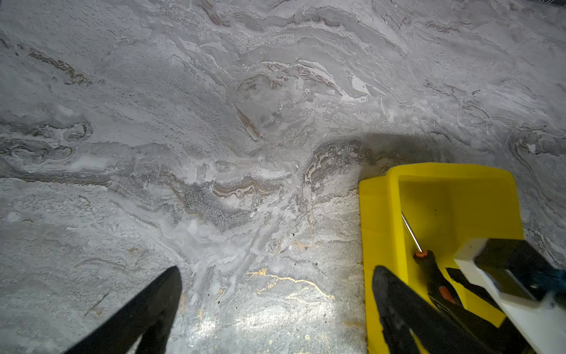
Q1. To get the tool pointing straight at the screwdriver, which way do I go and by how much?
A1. 0.214 m right and 0.159 m down in the tool frame.

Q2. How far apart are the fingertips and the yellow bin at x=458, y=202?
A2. About 0.348 m straight-line.

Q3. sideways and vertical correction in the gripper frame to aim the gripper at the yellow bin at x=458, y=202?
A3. The sideways and vertical offset from the gripper's axis to the yellow bin at x=458, y=202 is 0.279 m right and 0.093 m down.

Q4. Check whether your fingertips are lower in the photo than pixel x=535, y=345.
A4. No.

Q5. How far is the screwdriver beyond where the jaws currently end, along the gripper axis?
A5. Close to 0.105 m.

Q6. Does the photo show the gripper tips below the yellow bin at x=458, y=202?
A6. Yes.

